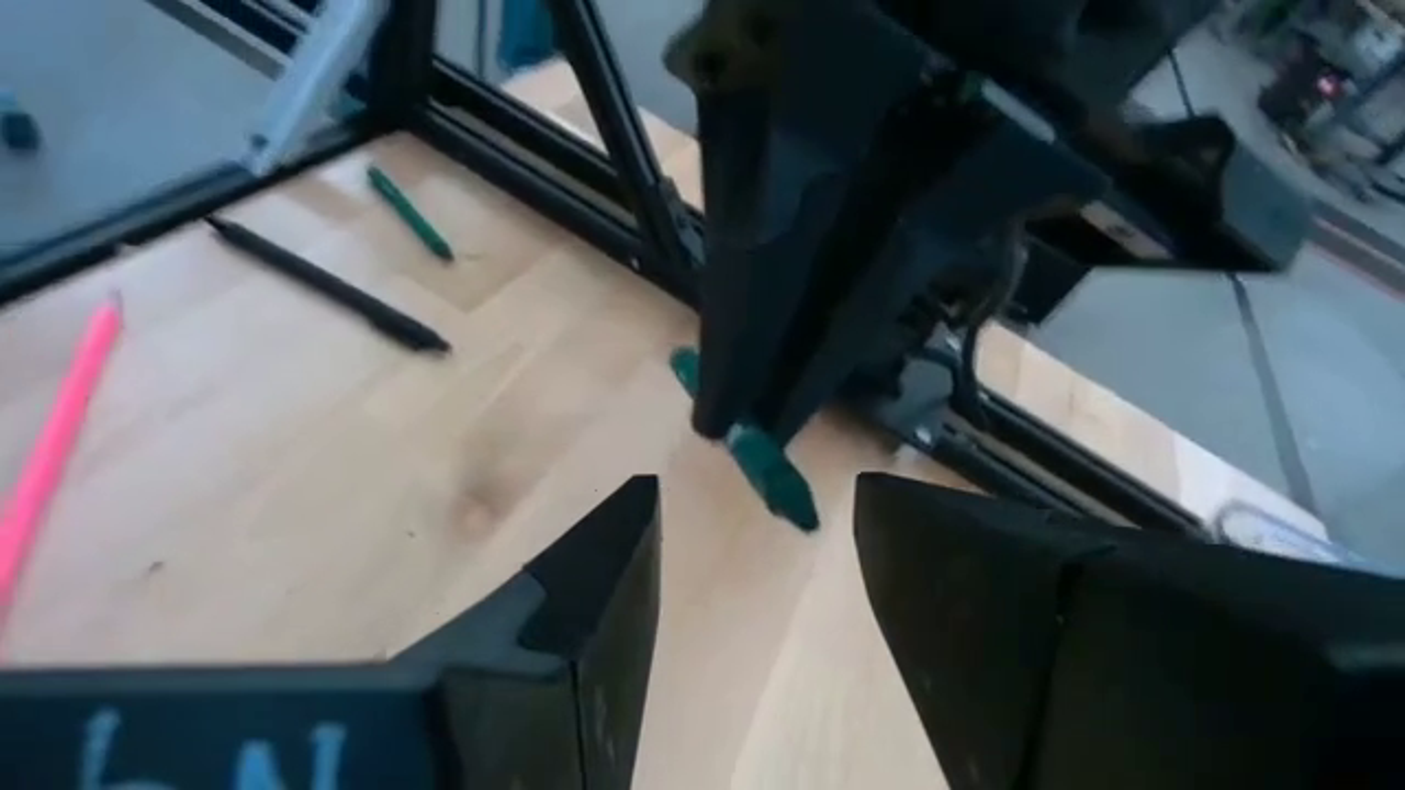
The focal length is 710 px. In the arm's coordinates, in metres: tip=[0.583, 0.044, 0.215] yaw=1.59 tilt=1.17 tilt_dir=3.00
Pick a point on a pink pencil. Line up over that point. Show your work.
Pink pencil: pixel (40, 475)
Going straight down, the gripper lands: below the picture
Offset right in the picture ≈ -0.208 m
Offset up in the picture ≈ 0.104 m
Picture right, in the arm's axes = (cos(yaw), sin(yaw)) = (cos(1.59), sin(1.59)) = (-0.019, 1.000)
Picture up, in the arm's axes = (-sin(yaw), cos(yaw)) = (-1.000, -0.019)
Move = offset right * picture right + offset up * picture up = -0.208 * (-0.019, 1.000) + 0.104 * (-1.000, -0.019) = (-0.100, -0.210) m
Goal = tip + move = (0.583, 0.044) + (-0.100, -0.210) = (0.483, -0.166) m
Length of the move = sqrt((-0.100)^2 + (-0.210)^2) = 0.233 m
Already lined up (within 0.02 m)? 0.233 >= 0.02, so no
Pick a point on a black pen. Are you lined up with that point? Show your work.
Black pen: pixel (383, 317)
Going straight down, the gripper lands: below the picture
Offset right in the picture ≈ -0.119 m
Offset up in the picture ≈ 0.228 m
Picture right, in the arm's axes = (cos(yaw), sin(yaw)) = (cos(1.59), sin(1.59)) = (-0.019, 1.000)
Picture up, in the arm's axes = (-sin(yaw), cos(yaw)) = (-1.000, -0.019)
Move = offset right * picture right + offset up * picture up = -0.119 * (-0.019, 1.000) + 0.228 * (-1.000, -0.019) = (-0.226, -0.123) m
Goal = tip + move = (0.583, 0.044) + (-0.226, -0.123) = (0.357, -0.079) m
Length of the move = sqrt((-0.226)^2 + (-0.123)^2) = 0.257 m
Lined up (within 0.02 m)? 0.257 >= 0.02, so no
